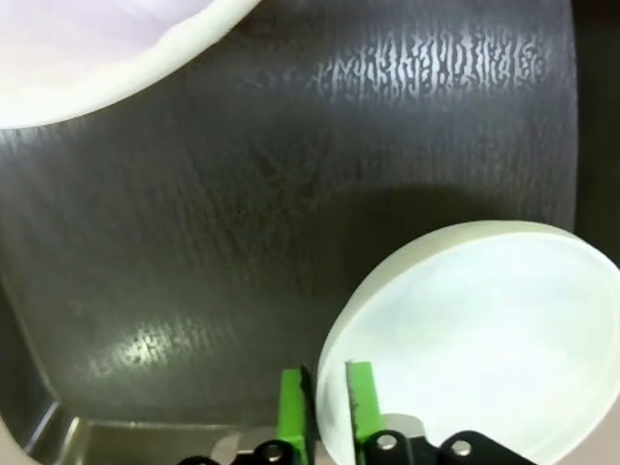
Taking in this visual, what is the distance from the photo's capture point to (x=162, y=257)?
0.601 feet

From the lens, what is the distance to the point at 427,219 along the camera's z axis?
17.7cm

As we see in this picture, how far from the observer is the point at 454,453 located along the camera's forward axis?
89 mm

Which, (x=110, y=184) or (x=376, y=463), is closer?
(x=376, y=463)

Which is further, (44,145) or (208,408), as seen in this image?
(208,408)

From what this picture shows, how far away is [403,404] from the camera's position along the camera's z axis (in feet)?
0.53

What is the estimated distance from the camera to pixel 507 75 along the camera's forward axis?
0.514 feet

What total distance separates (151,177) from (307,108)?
0.06 metres

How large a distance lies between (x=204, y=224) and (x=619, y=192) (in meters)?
0.16

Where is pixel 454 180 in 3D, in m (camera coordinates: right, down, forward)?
(0.053, -0.019, 0.171)

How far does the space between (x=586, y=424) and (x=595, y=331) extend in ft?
0.13

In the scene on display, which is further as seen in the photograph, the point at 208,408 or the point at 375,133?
the point at 208,408

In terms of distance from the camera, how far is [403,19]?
0.493 ft

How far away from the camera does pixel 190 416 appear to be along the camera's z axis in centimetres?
21.5

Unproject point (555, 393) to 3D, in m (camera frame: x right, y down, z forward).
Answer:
(0.091, 0.061, 0.158)

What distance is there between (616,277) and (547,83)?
74 mm

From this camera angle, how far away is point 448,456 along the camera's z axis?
0.09 m
